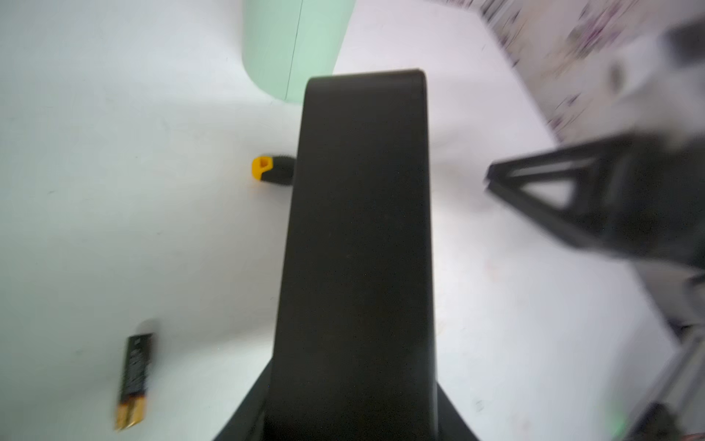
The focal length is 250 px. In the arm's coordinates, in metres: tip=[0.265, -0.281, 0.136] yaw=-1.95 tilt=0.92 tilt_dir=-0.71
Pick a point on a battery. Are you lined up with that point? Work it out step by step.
Battery: at (133, 377)
Where the gripper would land if it went straight down: (286, 339)
Error right in the image ≈ -0.097 m
Error up in the image ≈ -0.018 m
Image right, in the arm's axes = (cos(yaw), sin(yaw)) = (cos(-1.95), sin(-1.95)) = (-0.370, -0.929)
Image up, in the arm's axes = (-sin(yaw), cos(yaw)) = (0.929, -0.370)
Move = error right · image right + error up · image up = -0.097 · (-0.370, -0.929) + (-0.018) · (0.929, -0.370) = (0.019, 0.097) m
New position = tip + move = (0.265, -0.281) + (0.019, 0.097) = (0.284, -0.184) m
Length of the move = √(0.019² + 0.097²) = 0.099 m
Lined up (within 0.02 m)? 0.099 ≥ 0.02, so no
